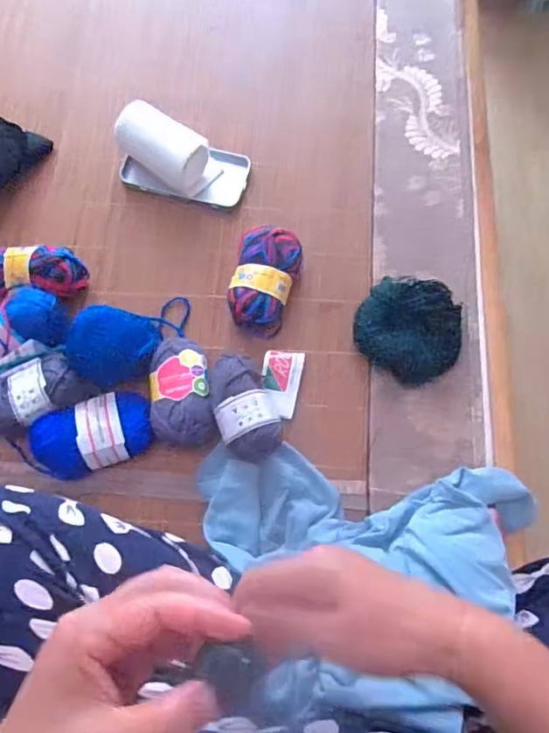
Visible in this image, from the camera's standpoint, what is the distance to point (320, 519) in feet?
1.710

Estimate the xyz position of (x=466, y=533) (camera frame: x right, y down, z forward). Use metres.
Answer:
(0.166, 0.144, 0.470)

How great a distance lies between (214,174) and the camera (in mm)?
660

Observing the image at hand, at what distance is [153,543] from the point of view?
0.444m

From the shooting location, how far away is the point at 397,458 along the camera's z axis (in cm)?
54.8

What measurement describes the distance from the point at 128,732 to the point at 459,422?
0.421m

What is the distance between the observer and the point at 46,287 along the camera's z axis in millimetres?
574

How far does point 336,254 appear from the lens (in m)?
0.626

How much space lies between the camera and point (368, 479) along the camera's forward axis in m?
0.541

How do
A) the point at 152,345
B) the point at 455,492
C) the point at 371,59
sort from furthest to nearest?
the point at 371,59, the point at 152,345, the point at 455,492

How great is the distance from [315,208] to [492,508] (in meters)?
0.382

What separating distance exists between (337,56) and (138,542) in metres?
0.652

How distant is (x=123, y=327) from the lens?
552mm

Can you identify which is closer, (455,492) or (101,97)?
(455,492)

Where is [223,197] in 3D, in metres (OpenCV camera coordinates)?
(-0.061, -0.202, 0.647)

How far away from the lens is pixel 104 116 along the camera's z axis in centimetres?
69.0

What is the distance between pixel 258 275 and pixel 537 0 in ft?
3.995

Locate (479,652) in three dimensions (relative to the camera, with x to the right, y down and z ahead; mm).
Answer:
(106, 148, 280)

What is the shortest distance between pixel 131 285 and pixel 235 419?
217 millimetres

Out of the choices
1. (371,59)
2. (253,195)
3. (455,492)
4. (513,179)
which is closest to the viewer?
(455,492)

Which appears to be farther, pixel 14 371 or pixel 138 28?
pixel 138 28

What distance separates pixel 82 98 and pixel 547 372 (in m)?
0.895

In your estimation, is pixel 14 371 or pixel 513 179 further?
pixel 513 179
